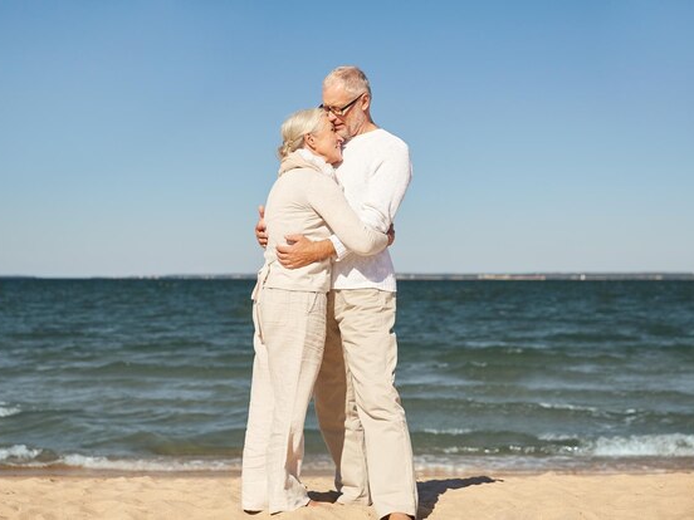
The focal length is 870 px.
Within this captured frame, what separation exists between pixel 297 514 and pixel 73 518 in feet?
4.53

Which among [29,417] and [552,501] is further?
[29,417]

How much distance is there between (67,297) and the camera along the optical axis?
47522 millimetres

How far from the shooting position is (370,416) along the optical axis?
13.7ft

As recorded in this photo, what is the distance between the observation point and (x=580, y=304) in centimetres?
4021

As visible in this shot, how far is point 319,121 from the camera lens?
403cm

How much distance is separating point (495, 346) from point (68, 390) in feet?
34.3

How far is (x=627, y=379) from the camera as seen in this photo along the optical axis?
46.3 ft

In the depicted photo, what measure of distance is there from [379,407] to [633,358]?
14.5 m

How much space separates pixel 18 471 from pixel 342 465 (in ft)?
14.3

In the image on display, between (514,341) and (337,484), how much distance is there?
678 inches

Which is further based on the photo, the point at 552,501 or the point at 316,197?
the point at 552,501

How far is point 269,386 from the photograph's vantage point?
4.33 m

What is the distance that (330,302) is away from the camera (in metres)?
4.22

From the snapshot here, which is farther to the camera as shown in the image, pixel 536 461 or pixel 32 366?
pixel 32 366

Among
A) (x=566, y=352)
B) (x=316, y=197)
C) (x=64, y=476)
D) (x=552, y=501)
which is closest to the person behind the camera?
(x=316, y=197)

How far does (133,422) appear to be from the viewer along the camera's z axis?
9.94 metres

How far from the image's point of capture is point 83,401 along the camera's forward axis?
450 inches

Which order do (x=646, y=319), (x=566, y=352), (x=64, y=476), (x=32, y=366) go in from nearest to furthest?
(x=64, y=476) → (x=32, y=366) → (x=566, y=352) → (x=646, y=319)

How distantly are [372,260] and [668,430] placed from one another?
709 centimetres

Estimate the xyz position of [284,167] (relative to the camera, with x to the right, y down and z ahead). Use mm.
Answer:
(-294, -436, 4098)

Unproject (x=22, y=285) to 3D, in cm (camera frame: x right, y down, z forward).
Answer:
(-2690, 213, 7159)

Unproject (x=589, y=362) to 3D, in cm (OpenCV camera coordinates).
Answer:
(465, 197, 1677)
